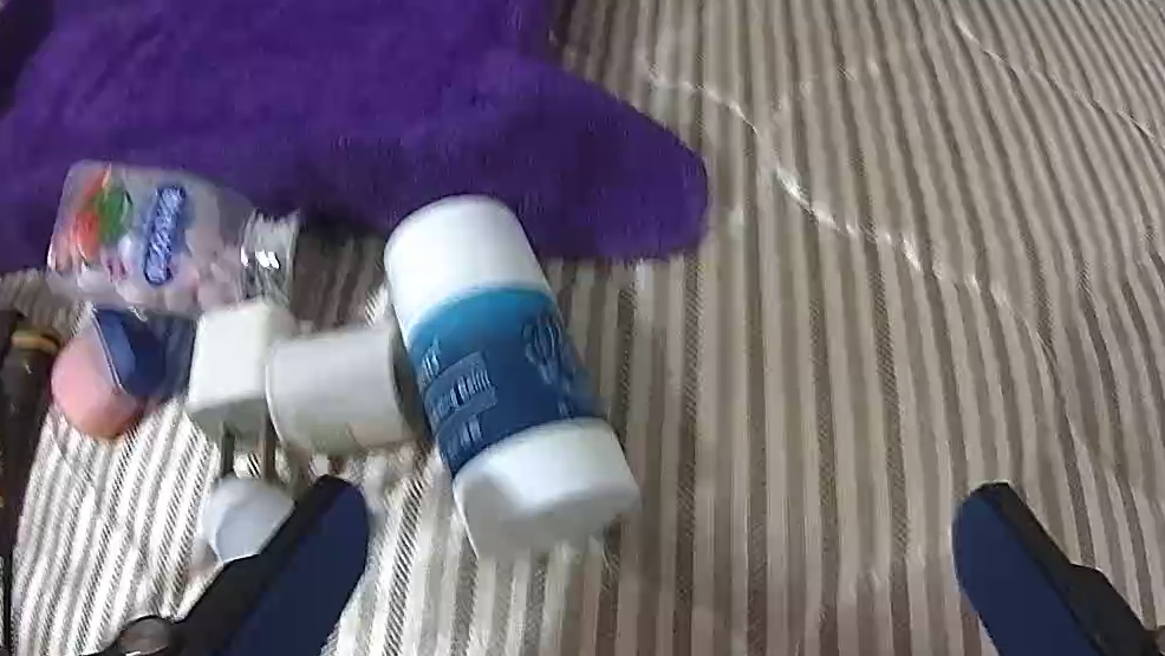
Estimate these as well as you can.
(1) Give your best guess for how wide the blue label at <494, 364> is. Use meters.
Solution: 0.033 meters.
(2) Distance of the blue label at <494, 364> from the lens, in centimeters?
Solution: 14.0 centimeters.
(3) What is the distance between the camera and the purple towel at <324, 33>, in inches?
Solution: 9.8 inches.
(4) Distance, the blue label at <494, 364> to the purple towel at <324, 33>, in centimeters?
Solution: 18.5 centimeters.
